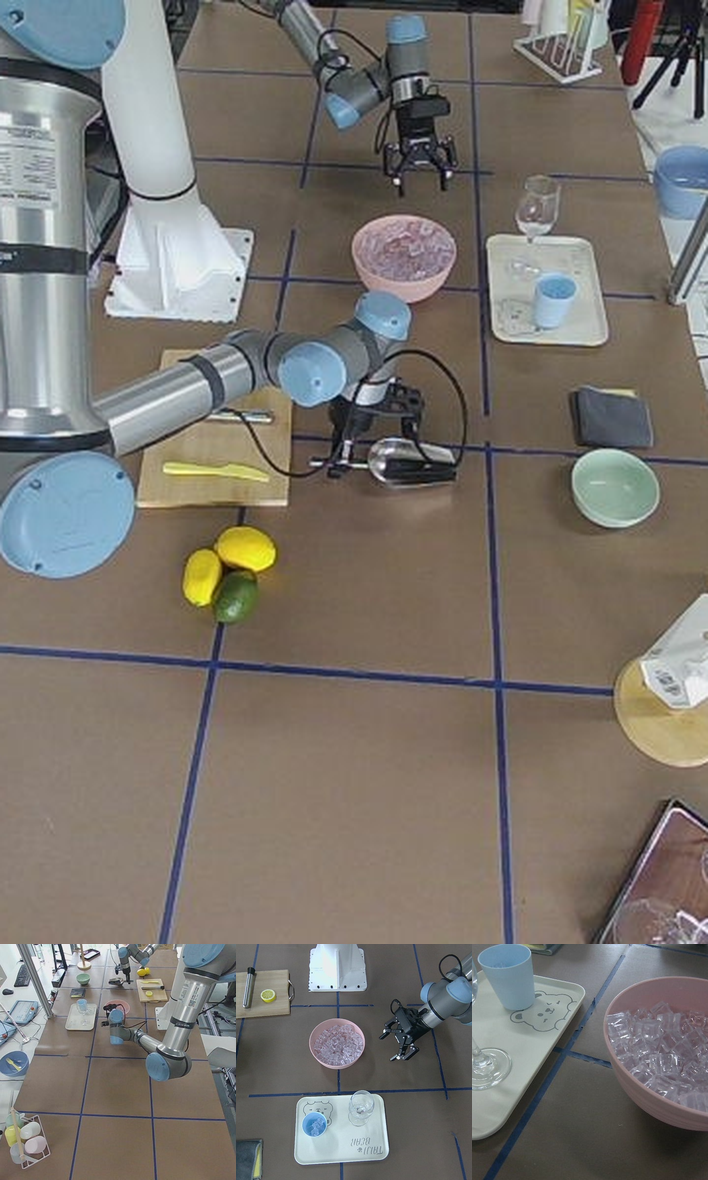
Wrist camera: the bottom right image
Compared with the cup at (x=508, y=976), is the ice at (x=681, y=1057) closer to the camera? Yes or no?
Yes

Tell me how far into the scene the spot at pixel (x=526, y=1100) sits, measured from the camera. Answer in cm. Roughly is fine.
29 cm

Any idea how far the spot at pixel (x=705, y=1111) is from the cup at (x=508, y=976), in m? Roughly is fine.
0.31 m

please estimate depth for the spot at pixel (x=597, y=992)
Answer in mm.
436 mm

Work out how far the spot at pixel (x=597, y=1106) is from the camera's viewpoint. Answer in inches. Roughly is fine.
11 in

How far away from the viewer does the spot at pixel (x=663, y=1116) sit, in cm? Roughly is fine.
20 cm

